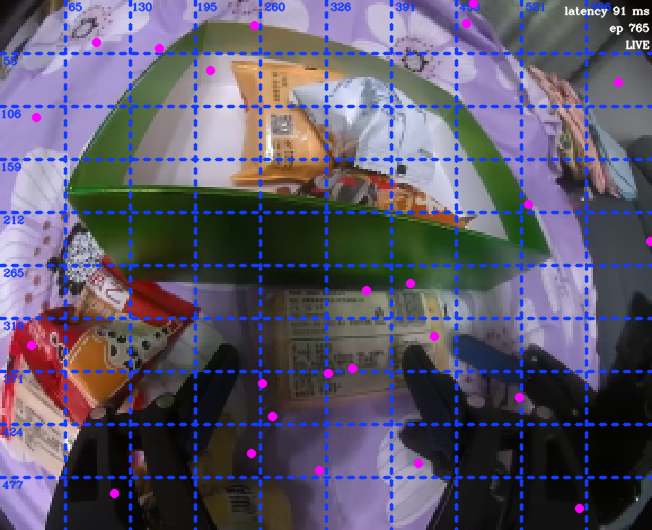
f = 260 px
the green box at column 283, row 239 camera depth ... 8.9 cm.
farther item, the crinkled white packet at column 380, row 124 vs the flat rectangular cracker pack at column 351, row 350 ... The flat rectangular cracker pack.
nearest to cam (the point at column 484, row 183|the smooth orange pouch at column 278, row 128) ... The smooth orange pouch at column 278, row 128.
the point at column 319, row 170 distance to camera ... 14.7 cm.
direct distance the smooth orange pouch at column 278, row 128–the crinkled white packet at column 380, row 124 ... 6.5 cm.
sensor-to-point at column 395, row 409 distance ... 12.5 cm.
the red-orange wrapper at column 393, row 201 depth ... 12.4 cm.
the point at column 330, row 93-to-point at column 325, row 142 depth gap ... 2.6 cm.
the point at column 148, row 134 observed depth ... 10.1 cm.
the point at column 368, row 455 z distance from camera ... 10.8 cm.
